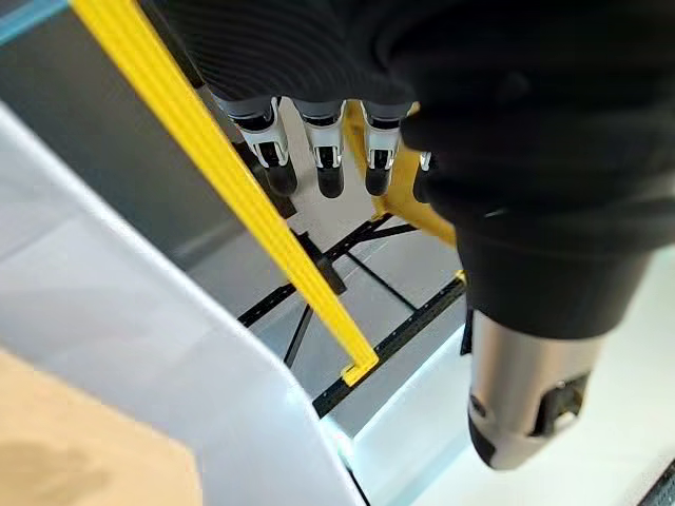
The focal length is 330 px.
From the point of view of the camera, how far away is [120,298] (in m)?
0.227

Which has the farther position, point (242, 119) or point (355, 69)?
point (242, 119)

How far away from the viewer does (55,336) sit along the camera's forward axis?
0.213 m

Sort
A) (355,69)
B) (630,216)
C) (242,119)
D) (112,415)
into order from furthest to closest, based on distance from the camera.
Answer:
(112,415) > (242,119) > (355,69) > (630,216)

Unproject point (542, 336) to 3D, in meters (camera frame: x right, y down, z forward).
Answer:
(0.036, 0.012, 0.061)

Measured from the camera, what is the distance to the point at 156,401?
0.878 ft

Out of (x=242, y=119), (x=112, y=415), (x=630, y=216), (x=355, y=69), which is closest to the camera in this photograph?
(x=630, y=216)

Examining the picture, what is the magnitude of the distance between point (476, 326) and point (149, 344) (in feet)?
0.828

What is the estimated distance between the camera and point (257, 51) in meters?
0.072

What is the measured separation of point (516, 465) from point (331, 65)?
106 millimetres

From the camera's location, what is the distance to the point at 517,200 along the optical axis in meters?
0.052

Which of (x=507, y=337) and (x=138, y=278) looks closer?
(x=507, y=337)

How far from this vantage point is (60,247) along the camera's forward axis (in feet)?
0.653

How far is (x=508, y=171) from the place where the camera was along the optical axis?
51mm

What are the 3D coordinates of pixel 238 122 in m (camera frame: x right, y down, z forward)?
(-0.044, -0.062, 0.137)

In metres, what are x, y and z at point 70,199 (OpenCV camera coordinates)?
(-0.160, -0.042, 0.192)

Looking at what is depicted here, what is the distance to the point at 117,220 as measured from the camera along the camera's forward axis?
0.210 m

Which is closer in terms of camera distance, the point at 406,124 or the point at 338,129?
the point at 406,124

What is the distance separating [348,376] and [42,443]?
613 millimetres

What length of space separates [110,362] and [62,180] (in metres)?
0.128

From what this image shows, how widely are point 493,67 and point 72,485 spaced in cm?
21.8

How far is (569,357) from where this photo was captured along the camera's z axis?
6.2cm
